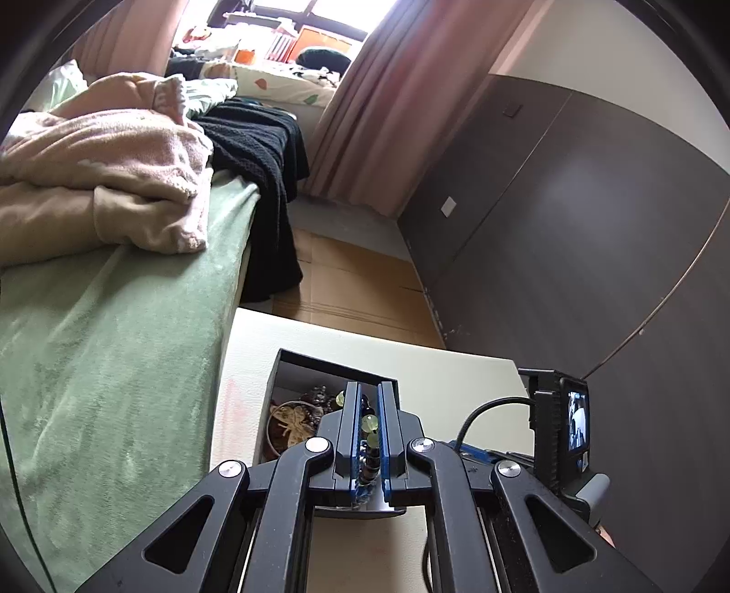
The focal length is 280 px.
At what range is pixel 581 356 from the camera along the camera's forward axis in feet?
1.912

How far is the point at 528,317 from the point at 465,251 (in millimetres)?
437

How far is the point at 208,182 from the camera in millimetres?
380

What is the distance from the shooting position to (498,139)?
3.192 ft

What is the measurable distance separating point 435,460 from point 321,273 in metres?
1.058

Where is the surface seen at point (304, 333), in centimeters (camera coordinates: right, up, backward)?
(-6.8, -1.8, -29.6)

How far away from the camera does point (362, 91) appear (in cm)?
101.9

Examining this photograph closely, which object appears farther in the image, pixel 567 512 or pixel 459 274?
pixel 459 274

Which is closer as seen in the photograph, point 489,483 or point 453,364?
point 489,483

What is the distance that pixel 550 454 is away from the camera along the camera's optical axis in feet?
0.419

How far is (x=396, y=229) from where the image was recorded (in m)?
1.658

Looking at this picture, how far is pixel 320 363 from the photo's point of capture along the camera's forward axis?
21.5 cm

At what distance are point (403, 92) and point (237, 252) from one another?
1.297m

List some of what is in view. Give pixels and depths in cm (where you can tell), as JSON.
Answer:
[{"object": "open black jewelry box", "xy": [292, 365], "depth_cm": 21.1}, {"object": "dark wall", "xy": [570, 228], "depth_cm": 66.0}, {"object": "green cover", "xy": [114, 342]}, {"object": "small screen", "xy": [561, 429], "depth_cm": 13.3}]

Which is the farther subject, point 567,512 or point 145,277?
point 145,277

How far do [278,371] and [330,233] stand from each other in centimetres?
119.7

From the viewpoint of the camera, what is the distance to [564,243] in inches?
26.83

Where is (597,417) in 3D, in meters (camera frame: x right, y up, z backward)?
(0.575, -0.252, -0.494)
